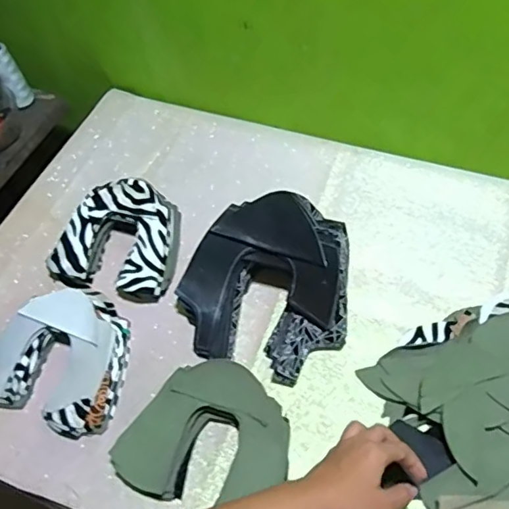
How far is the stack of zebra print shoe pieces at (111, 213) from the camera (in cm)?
70.8
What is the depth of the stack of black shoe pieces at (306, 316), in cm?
63.6
